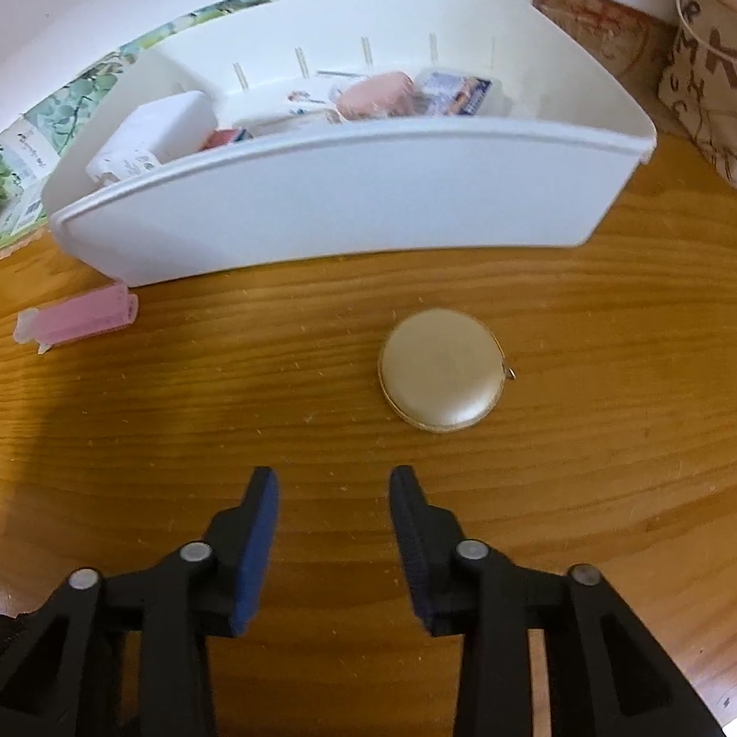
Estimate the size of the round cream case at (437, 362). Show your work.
Real size ≈ 5.4 cm
Endpoints: (413, 313), (470, 426)
Apparent size = √((470 - 413)² + (426 - 313)²) = 127 px
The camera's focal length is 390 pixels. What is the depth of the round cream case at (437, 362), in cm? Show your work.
Distance = focal length × real size / apparent size = 390 × 5.4 / 127 = 16.6 cm
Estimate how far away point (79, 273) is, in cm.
24.7
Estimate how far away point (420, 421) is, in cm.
15.6
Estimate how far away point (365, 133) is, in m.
0.115
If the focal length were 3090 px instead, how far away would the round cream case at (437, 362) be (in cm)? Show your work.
Distance = focal length × real size / apparent size = 3090 × 5.4 / 127 = 131.4 cm
